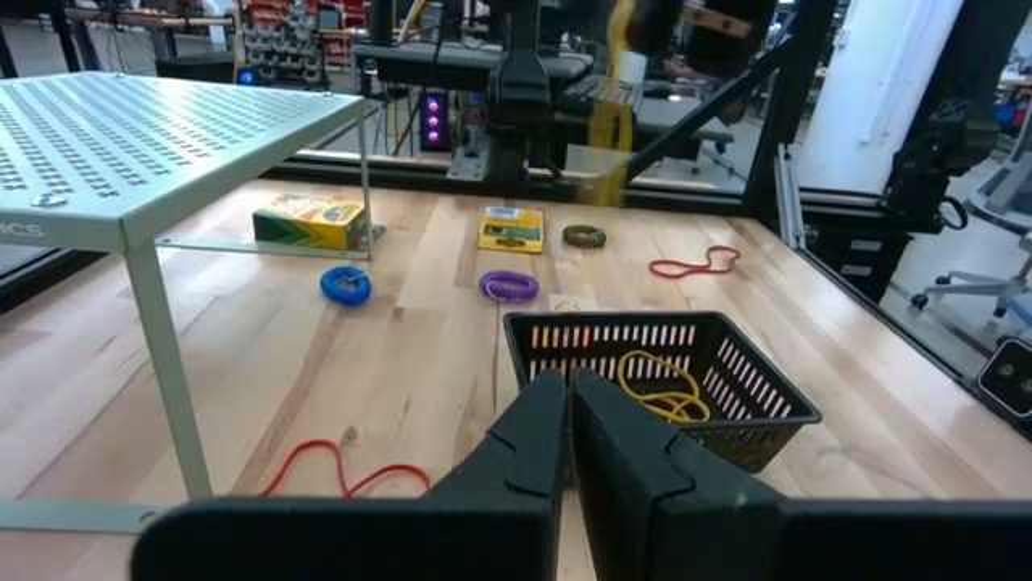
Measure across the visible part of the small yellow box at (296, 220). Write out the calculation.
Physical size ≈ 11.2 cm
Opposite edges: (252, 217), (364, 225)
Apparent size = √((364 - 252)² + (225 - 217)²) = 112 px
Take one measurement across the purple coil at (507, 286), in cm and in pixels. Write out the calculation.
Physical size ≈ 5.2 cm
Opposite edges: (481, 286), (537, 286)
Apparent size = 537 - 481 = 56 px
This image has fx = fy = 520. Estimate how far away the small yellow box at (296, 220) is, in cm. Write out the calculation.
Distance = focal length · physical size / apparent size = 520 · 11.2 / 112 = 52.0 cm
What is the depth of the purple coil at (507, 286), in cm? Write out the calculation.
Distance = focal length · physical size / apparent size = 520 · 5.2 / 56 = 48.3 cm
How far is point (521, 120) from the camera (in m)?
0.68
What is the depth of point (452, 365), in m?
0.38
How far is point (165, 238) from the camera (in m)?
0.52
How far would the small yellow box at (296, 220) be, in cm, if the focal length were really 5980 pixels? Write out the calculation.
Distance = focal length · physical size / apparent size = 5980 · 11.2 / 112 = 598.0 cm
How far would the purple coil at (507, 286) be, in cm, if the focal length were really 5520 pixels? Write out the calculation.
Distance = focal length · physical size / apparent size = 5520 · 5.2 / 56 = 512.6 cm
